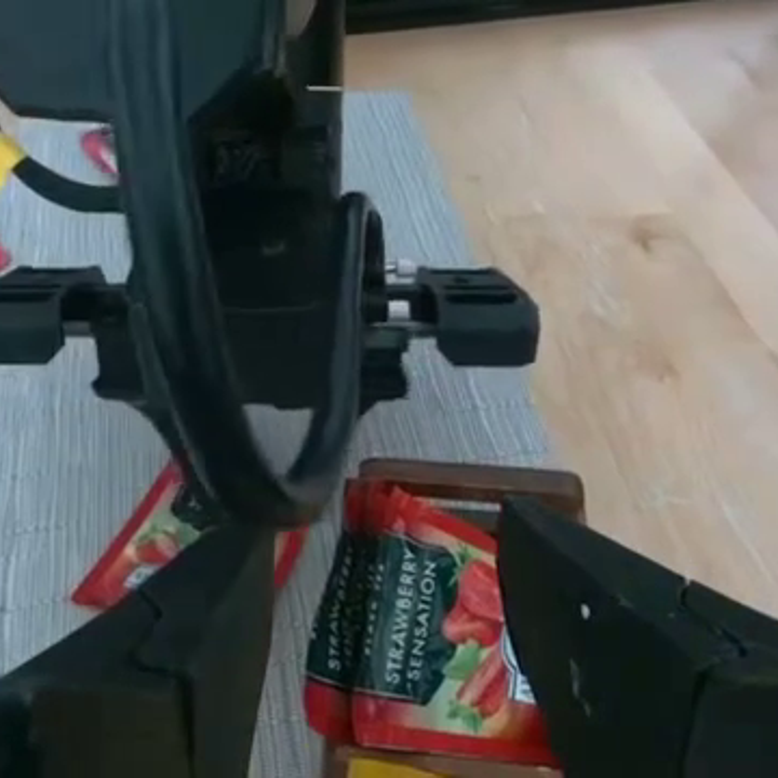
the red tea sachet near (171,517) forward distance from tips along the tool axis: 5.6 inches
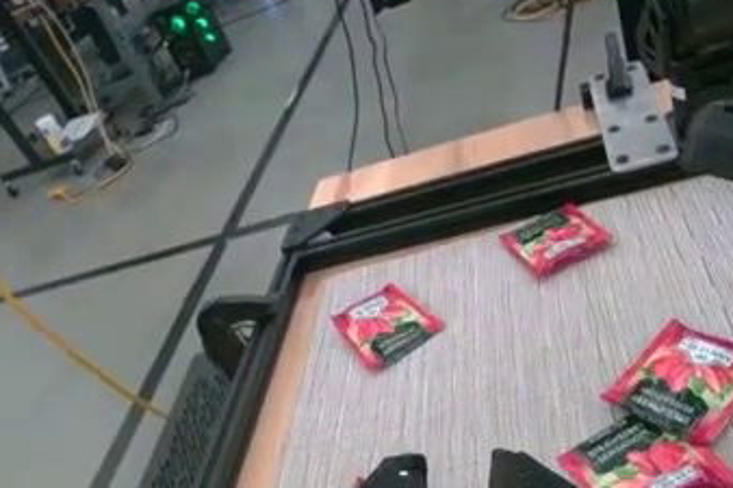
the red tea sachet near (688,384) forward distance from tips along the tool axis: 10.4 inches
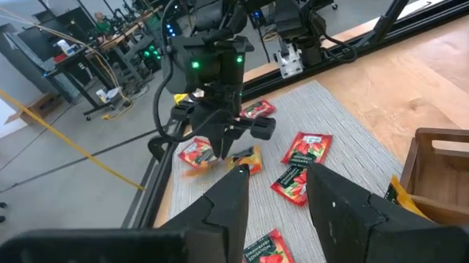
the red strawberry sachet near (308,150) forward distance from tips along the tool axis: 10.9 inches
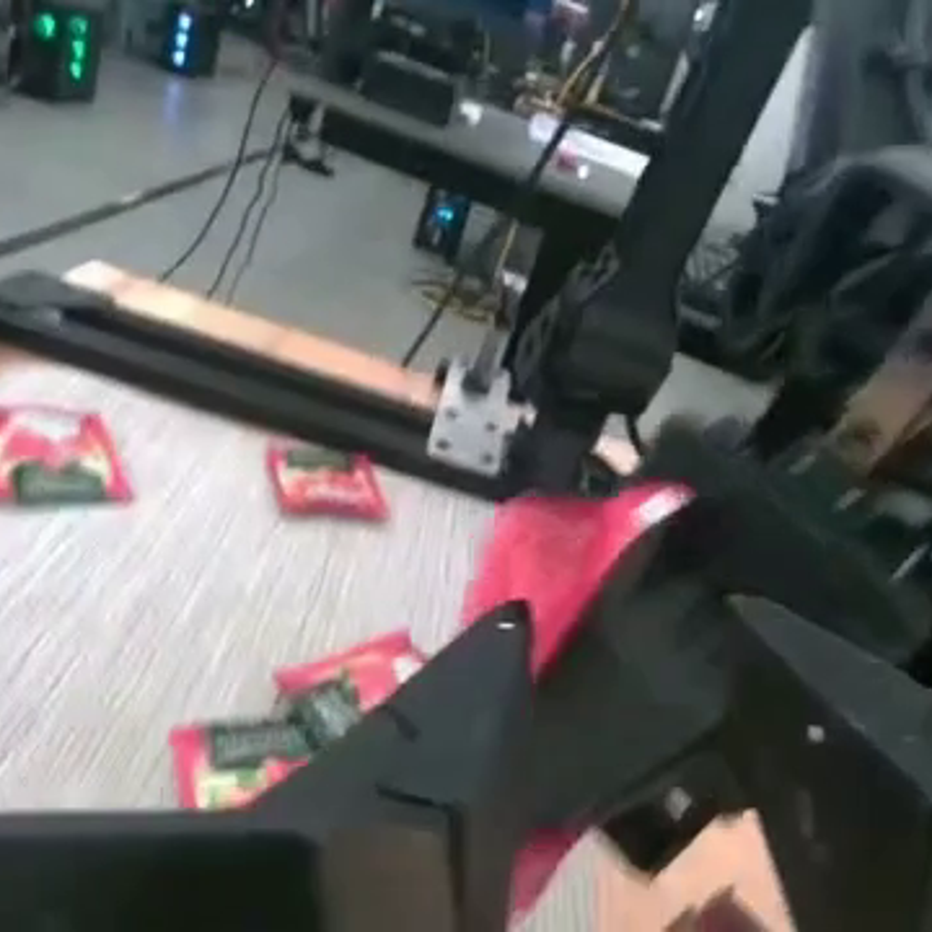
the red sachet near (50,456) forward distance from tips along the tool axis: 12.3 inches
